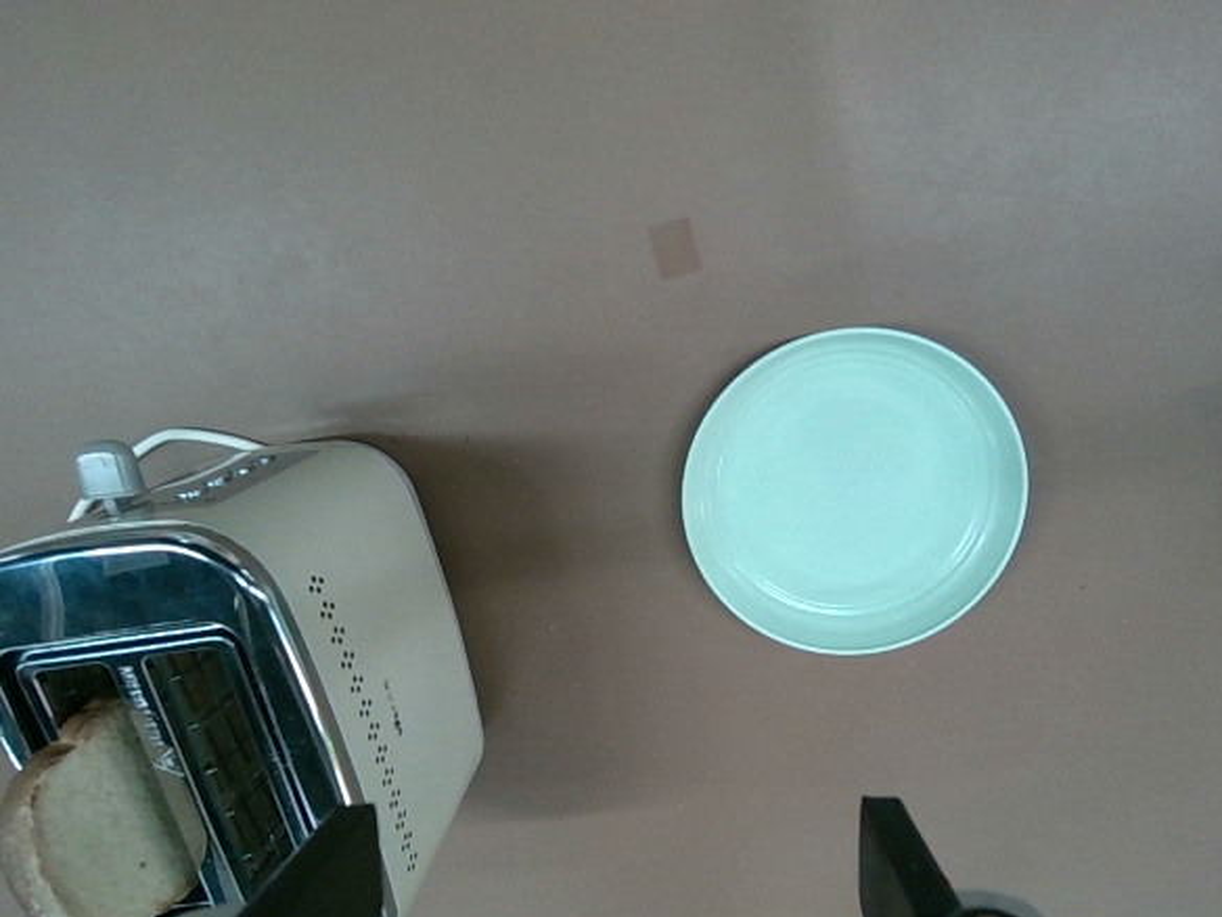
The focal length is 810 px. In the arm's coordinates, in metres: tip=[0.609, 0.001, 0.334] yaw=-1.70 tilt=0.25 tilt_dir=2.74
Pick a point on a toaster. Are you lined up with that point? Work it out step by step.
Toaster: pixel (258, 597)
Going straight down, the gripper lands at: (694, 439)
Gap right in the image ≈ -0.176 m
Gap up in the image ≈ -0.028 m
Image right, in the arm's axes = (cos(yaw), sin(yaw)) = (cos(-1.70), sin(-1.70)) = (-0.129, -0.992)
Image up, in the arm's axes = (-sin(yaw), cos(yaw)) = (0.992, -0.129)
Move = gap right · image right + gap up · image up = -0.176 · (-0.129, -0.992) + (-0.028) · (0.992, -0.129) = (-0.005, 0.178) m
Target = tip + move = (0.609, 0.001) + (-0.005, 0.178) = (0.604, 0.179) m
Length of the move = √((-0.005)² + 0.178²) = 0.178 m
Lined up (within 0.02 m)? 0.178 ≥ 0.02, so no
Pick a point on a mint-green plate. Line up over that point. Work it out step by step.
Mint-green plate: pixel (858, 470)
Going straight down, the gripper lands at: (694, 439)
Gap right in the image ≈ 0.097 m
Gap up in the image ≈ -0.023 m
Image right, in the arm's axes = (cos(yaw), sin(yaw)) = (cos(-1.70), sin(-1.70)) = (-0.129, -0.992)
Image up, in the arm's axes = (-sin(yaw), cos(yaw)) = (0.992, -0.129)
Move = gap right · image right + gap up · image up = 0.097 · (-0.129, -0.992) + (-0.023) · (0.992, -0.129) = (-0.035, -0.093) m
Target = tip + move = (0.609, 0.001) + (-0.035, -0.093) = (0.574, -0.092) m
Length of the move = √((-0.035)² + (-0.093)²) = 0.099 m
Lined up before moving (within 0.02 m)? 0.099 ≥ 0.02, so no
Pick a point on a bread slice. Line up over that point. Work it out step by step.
Bread slice: pixel (99, 857)
Going straight down, the gripper lands at: (694, 439)
Gap right in the image ≈ -0.256 m
Gap up in the image ≈ -0.141 m
Image right, in the arm's axes = (cos(yaw), sin(yaw)) = (cos(-1.70), sin(-1.70)) = (-0.129, -0.992)
Image up, in the arm's axes = (-sin(yaw), cos(yaw)) = (0.992, -0.129)
Move = gap right · image right + gap up · image up = -0.256 · (-0.129, -0.992) + (-0.141) · (0.992, -0.129) = (-0.107, 0.272) m
Target = tip + move = (0.609, 0.001) + (-0.107, 0.272) = (0.502, 0.273) m
Length of the move = √((-0.107)² + 0.272²) = 0.292 m
Lined up before moving (within 0.02 m)? 0.292 ≥ 0.02, so no
